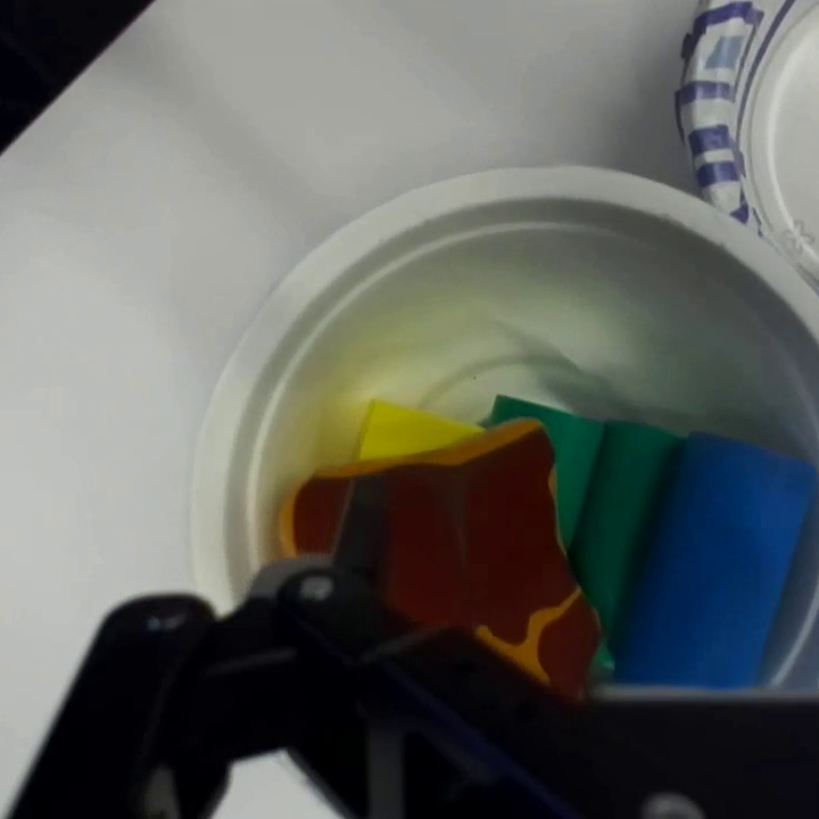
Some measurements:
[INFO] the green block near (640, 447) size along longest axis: 0.049 m
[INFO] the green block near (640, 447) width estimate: 0.018 m
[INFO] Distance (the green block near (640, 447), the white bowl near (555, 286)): 0.049 m
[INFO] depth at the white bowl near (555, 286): 0.215 m
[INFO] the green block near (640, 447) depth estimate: 0.224 m
